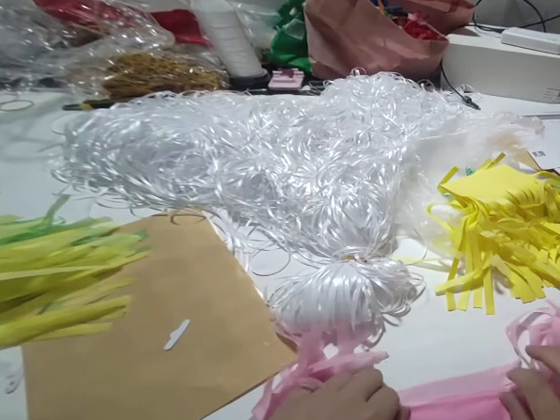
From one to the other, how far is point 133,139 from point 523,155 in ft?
1.797

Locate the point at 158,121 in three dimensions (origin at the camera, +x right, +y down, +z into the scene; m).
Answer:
(-0.138, -0.153, 0.535)

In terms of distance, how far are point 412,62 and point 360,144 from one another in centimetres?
37.1

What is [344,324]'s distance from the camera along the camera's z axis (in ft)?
0.890

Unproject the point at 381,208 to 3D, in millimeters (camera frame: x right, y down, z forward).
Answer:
(104, -3, 346)

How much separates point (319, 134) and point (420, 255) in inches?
10.49

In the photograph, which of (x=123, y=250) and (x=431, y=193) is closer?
(x=431, y=193)

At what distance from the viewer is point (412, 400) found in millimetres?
225

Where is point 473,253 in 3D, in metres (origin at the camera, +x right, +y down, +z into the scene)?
(0.185, 0.062, 0.272)

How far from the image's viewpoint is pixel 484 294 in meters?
0.259

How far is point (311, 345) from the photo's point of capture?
0.259 metres

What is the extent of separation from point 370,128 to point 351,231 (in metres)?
0.210

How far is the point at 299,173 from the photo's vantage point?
1.344 ft

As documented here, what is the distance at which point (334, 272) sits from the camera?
11.76 inches

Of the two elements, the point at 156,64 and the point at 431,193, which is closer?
the point at 431,193

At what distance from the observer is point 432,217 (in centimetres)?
31.8

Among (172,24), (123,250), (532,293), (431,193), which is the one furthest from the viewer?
(172,24)

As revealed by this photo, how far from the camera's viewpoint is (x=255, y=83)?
0.779 metres

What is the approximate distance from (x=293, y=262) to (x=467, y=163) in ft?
1.001

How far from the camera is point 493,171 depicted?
13.49 inches

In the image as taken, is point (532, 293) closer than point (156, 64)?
Yes

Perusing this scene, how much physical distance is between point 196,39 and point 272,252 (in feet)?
2.069

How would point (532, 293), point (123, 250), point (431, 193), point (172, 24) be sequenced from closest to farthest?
point (532, 293) < point (431, 193) < point (123, 250) < point (172, 24)
